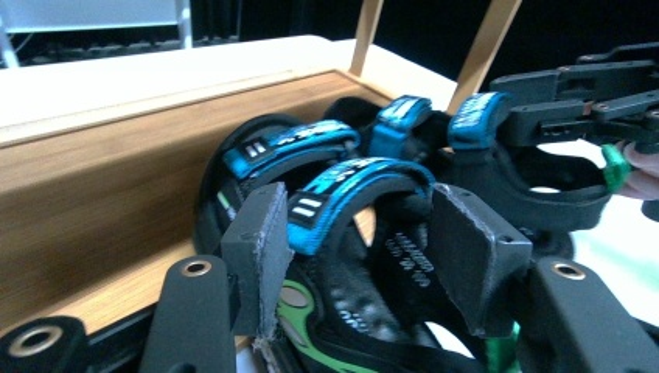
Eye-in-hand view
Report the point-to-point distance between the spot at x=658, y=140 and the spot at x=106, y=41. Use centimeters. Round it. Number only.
235

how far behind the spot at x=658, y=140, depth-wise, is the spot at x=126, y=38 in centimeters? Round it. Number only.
177

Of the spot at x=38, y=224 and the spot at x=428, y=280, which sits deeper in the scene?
spot at x=38, y=224

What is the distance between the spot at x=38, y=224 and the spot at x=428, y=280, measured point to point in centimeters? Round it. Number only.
20

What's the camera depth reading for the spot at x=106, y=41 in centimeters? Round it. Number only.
187

